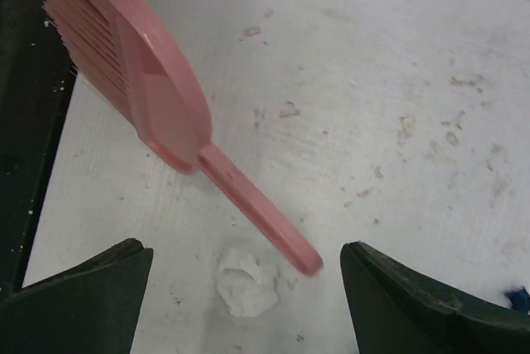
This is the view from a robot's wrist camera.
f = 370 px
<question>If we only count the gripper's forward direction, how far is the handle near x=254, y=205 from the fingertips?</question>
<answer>2.1 cm</answer>
